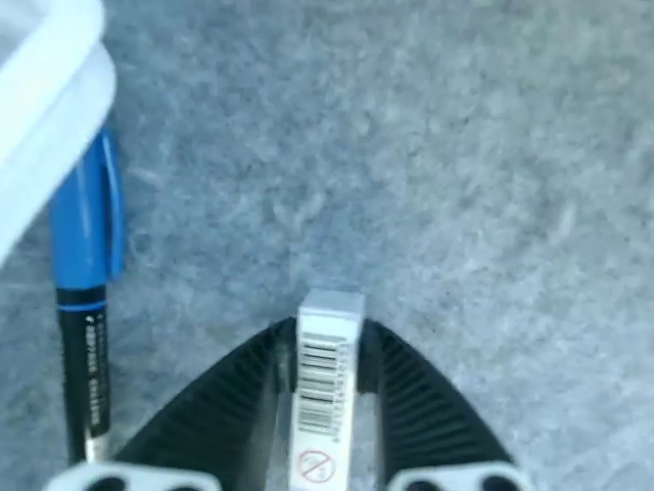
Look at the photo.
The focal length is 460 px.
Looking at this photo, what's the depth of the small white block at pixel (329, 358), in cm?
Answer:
11.3 cm
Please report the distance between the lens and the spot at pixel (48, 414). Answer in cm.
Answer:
13.6 cm
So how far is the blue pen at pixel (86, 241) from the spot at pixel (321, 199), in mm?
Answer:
57 mm
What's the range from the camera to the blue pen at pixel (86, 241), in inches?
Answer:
4.3 in
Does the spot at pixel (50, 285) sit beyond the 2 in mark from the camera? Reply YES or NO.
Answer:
YES
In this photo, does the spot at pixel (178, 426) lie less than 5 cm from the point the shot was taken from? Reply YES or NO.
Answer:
NO
